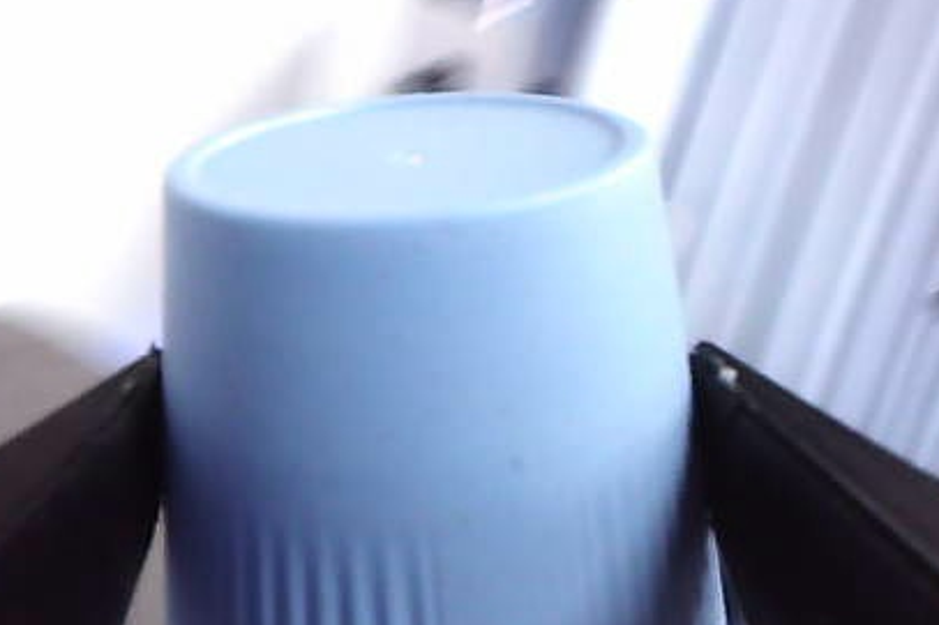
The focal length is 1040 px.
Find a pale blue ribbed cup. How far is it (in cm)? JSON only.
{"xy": [425, 377], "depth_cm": 9.8}
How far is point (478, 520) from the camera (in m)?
0.099
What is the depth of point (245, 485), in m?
0.104
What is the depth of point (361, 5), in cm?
125.7
